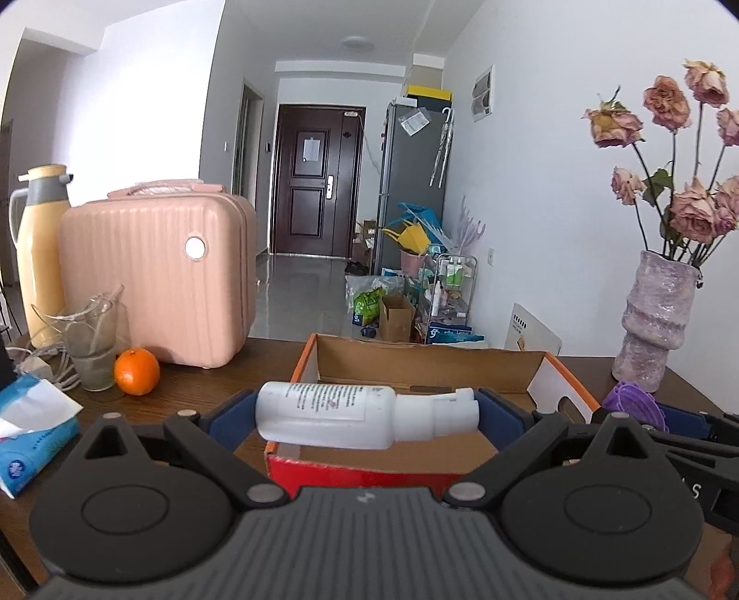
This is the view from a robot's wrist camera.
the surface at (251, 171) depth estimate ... 3.621 m.
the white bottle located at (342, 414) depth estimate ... 0.130 m.
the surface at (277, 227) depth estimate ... 4.608 m.
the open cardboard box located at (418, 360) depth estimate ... 0.449 m.
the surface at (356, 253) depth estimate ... 4.400 m.
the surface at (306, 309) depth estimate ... 2.910 m.
